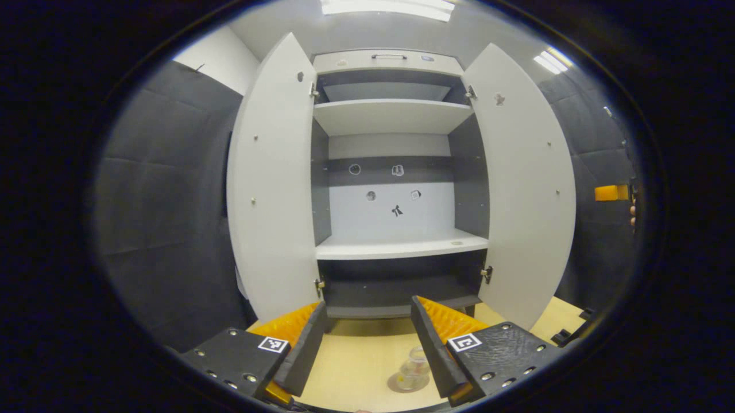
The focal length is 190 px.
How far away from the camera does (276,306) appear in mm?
232

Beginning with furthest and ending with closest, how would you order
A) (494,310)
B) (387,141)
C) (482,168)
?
1. (387,141)
2. (482,168)
3. (494,310)

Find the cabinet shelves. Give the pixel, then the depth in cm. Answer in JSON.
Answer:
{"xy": [399, 248], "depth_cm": 47.5}

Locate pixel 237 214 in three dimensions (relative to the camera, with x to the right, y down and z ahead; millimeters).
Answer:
(-157, 8, 182)

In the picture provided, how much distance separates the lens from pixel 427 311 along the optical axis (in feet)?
0.377

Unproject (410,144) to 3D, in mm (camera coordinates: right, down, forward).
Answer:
(179, -304, 700)

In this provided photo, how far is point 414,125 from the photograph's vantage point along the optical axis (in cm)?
61.4

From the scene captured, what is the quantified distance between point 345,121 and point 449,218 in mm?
588

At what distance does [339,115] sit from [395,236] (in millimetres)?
549

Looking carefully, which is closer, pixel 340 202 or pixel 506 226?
pixel 506 226

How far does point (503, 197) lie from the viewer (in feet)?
1.187

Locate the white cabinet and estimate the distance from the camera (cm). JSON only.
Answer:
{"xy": [395, 118], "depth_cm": 55.2}

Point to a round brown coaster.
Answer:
[400,385]

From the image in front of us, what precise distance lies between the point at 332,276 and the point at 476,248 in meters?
0.514

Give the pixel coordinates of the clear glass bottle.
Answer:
[414,366]

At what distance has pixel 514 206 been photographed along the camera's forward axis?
1.051 feet

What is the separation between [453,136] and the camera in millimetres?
626

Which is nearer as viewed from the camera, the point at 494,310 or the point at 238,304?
the point at 494,310

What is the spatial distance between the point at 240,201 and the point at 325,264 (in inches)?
16.40

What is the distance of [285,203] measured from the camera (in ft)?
1.020

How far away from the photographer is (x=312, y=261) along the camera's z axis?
0.424m
